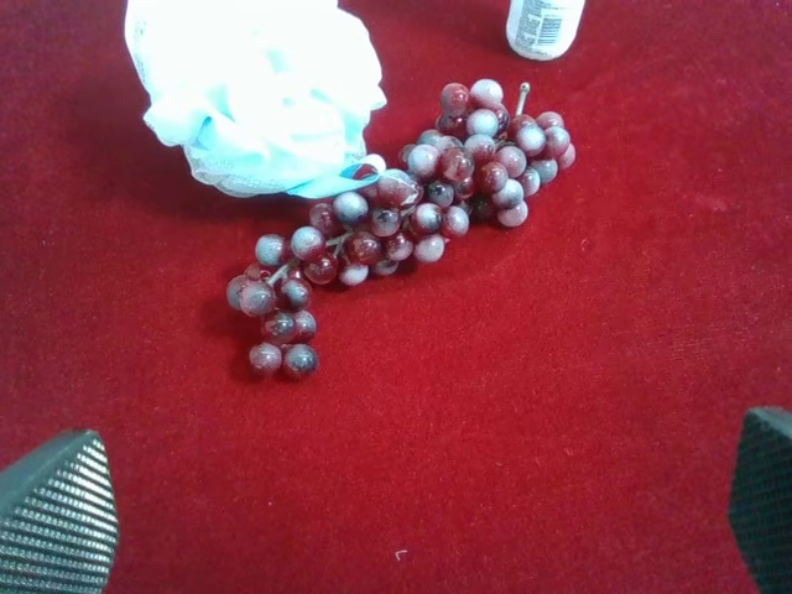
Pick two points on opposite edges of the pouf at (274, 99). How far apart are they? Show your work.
Physical span ≈ 13.3 cm
Endpoints: (150, 99), (385, 99)
Apparent span = 385 − 150 = 235 px
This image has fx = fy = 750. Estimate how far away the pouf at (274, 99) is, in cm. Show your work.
Depth = focal length × physical span / apparent span = 750 × 13.3 / 235 = 42.4 cm
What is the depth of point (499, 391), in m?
0.406
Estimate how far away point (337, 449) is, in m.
0.382
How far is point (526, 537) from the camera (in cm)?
36.3
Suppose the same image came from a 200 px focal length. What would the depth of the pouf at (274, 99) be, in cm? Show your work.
Depth = focal length × physical span / apparent span = 200 × 13.3 / 235 = 11.3 cm
